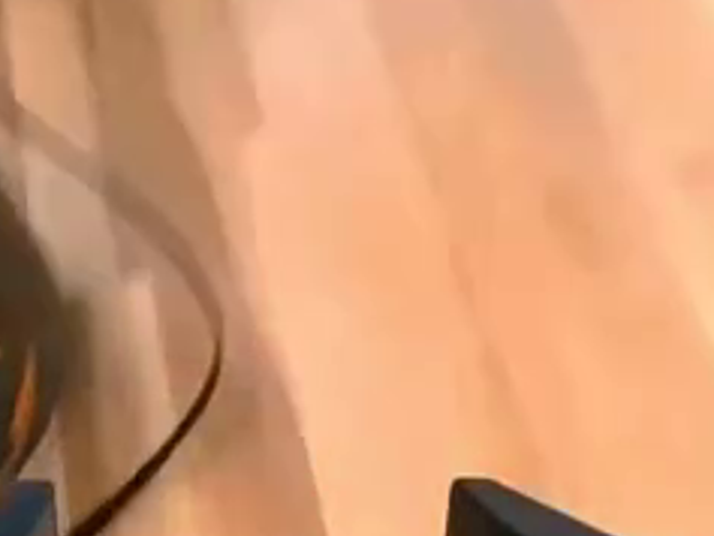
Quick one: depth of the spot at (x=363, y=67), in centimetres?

~40.3 centimetres

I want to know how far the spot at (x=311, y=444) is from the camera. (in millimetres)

~334 millimetres

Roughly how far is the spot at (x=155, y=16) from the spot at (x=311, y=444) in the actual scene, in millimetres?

~207 millimetres

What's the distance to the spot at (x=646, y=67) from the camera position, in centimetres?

~39.1 centimetres

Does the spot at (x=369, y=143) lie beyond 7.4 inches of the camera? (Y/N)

Y

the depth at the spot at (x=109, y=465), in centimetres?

~33.6 centimetres

